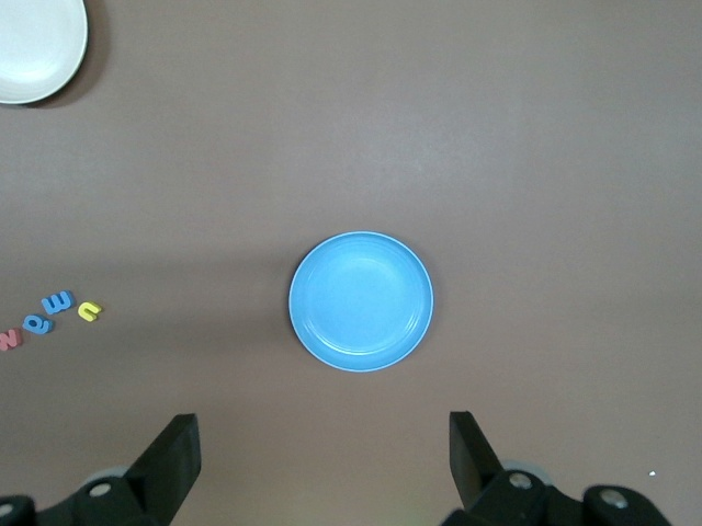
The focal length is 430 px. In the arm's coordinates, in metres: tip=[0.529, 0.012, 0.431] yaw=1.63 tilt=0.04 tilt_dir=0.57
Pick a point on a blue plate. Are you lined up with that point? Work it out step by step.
Blue plate: pixel (361, 301)
Going straight down, the gripper lands at: (336, 261)
Offset right in the image ~ 0.033 m
Offset up in the image ~ -0.057 m
Image right, in the arm's axes = (cos(yaw), sin(yaw)) = (cos(1.63), sin(1.63)) = (-0.059, 0.998)
Image up, in the arm's axes = (-sin(yaw), cos(yaw)) = (-0.998, -0.059)
Move = offset right * image right + offset up * image up = 0.033 * (-0.059, 0.998) + (-0.057) * (-0.998, -0.059) = (0.055, 0.036) m
Target = tip + move = (0.529, 0.012) + (0.055, 0.036) = (0.584, 0.048) m
Distance to move = sqrt(0.055**2 + 0.036**2) = 0.066 m
Lined up (within 0.02 m)? 0.066 >= 0.02, so no
